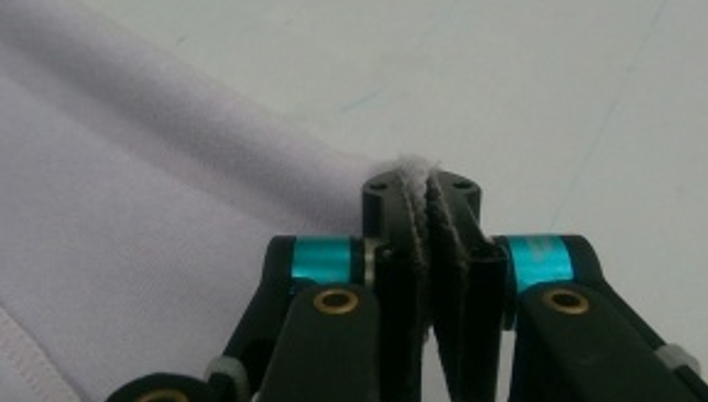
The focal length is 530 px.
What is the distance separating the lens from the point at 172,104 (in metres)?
0.165

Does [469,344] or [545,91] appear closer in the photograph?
[469,344]

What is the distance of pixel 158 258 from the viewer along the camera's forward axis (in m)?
0.147

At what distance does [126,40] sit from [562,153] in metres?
0.151

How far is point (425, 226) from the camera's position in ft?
0.315

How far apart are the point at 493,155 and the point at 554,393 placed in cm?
11.6

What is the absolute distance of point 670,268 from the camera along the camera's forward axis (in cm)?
14.9

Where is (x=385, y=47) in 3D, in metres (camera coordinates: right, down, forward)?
(0.012, -0.057, 0.197)

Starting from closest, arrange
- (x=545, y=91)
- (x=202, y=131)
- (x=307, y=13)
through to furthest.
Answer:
(x=202, y=131) → (x=545, y=91) → (x=307, y=13)

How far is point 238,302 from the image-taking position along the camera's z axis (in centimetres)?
14.1

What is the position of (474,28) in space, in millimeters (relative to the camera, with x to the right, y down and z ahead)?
(46, -67, 204)

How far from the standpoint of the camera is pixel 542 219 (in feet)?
0.515

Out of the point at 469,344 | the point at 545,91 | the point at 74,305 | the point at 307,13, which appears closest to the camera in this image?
the point at 469,344

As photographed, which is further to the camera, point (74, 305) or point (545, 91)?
point (545, 91)

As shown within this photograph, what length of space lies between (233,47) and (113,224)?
0.079 metres

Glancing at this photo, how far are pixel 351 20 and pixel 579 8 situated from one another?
93mm

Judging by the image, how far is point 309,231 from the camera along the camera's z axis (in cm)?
15.0

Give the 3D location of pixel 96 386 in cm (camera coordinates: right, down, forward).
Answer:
(-6.2, 4.4, 12.8)

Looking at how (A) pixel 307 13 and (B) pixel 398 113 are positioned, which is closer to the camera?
(B) pixel 398 113

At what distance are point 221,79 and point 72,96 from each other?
0.163ft

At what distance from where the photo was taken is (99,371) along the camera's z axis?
0.427 feet

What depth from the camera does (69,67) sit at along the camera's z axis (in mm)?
183
